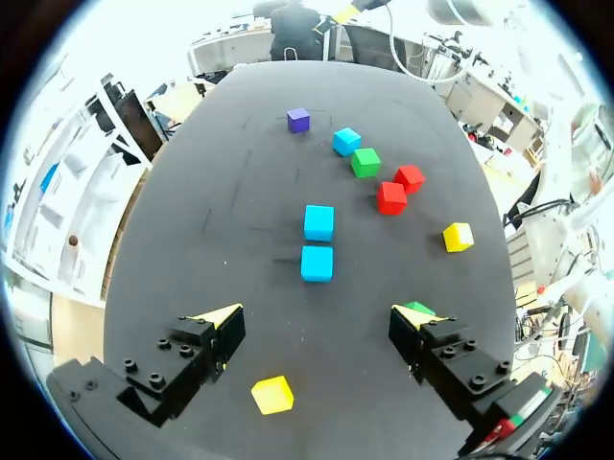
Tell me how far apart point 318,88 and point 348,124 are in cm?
16.7

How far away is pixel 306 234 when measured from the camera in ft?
0.72

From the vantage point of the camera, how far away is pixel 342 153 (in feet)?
0.95

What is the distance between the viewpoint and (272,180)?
0.893 feet

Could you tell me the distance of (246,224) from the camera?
243 millimetres

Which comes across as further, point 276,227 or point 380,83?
point 380,83

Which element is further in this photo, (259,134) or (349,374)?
(259,134)

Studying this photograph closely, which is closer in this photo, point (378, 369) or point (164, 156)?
point (378, 369)

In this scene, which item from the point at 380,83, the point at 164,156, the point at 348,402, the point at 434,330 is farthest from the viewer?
the point at 380,83

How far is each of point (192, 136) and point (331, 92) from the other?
12.73 inches

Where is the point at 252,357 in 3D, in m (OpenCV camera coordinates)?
(-0.068, 0.132, 0.180)

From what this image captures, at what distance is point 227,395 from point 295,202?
25.4 cm

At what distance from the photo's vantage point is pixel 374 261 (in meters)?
0.23

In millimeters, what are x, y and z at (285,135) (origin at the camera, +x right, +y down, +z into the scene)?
(-52, -169, 313)

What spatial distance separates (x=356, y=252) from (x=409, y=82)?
605mm

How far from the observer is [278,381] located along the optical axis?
0.511ft

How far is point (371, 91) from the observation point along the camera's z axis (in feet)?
1.31

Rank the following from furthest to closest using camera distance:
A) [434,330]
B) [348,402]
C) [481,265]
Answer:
1. [481,265]
2. [348,402]
3. [434,330]

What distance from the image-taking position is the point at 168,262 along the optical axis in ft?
0.71

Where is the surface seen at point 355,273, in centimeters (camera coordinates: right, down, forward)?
(4.4, 4.4, 22.3)

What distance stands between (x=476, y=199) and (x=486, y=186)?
0.232 feet

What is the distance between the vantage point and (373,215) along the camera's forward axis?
0.26 metres

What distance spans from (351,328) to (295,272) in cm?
8.7
